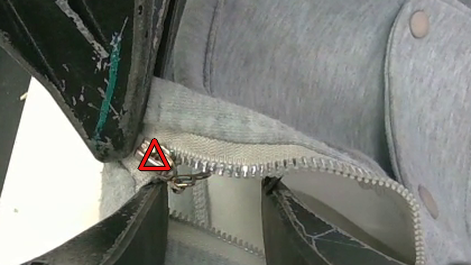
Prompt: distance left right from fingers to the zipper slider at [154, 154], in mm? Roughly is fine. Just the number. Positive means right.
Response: -18

